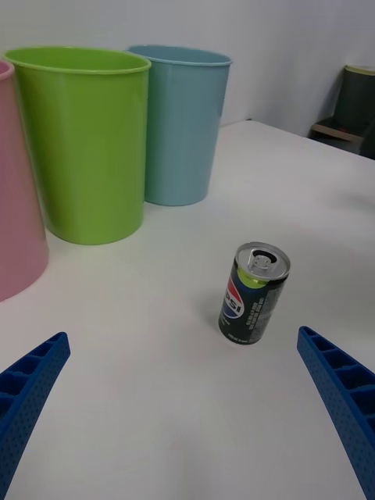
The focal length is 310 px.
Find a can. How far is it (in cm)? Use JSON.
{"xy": [257, 278], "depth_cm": 27.2}
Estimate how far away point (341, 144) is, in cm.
163.5
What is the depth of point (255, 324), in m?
0.307
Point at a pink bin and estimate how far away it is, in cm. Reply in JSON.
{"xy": [23, 251], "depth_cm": 34.2}
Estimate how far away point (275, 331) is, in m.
0.346
